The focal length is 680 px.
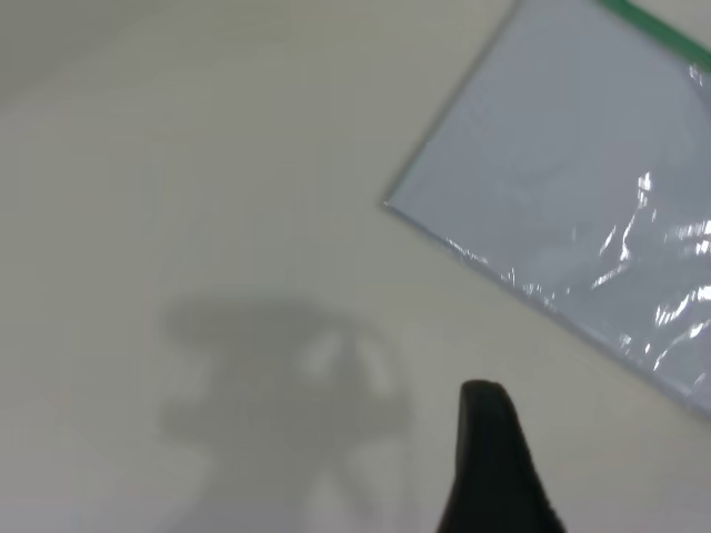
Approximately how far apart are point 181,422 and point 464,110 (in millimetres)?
301

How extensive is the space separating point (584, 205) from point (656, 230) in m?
0.056

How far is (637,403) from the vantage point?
0.488 m

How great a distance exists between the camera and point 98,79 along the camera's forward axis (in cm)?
48.5

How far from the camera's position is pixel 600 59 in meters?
0.524

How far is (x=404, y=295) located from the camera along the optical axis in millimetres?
485

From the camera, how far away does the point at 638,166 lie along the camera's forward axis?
0.512 meters

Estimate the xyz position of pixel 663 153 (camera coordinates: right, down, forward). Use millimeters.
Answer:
(226, -91, 516)

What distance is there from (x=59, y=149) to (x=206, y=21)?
0.454 ft

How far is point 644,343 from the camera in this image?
1.619 ft

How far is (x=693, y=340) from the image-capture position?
0.497m

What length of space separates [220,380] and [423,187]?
19.9 centimetres

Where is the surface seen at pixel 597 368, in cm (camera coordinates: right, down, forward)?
(16.7, 6.7, 48.9)

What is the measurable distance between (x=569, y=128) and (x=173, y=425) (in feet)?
1.168

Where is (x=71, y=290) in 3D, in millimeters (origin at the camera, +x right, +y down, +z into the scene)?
(-198, 11, 466)

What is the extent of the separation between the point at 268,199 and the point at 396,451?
0.199m

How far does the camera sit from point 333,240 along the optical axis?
1.595 feet

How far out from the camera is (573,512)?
1.558 feet
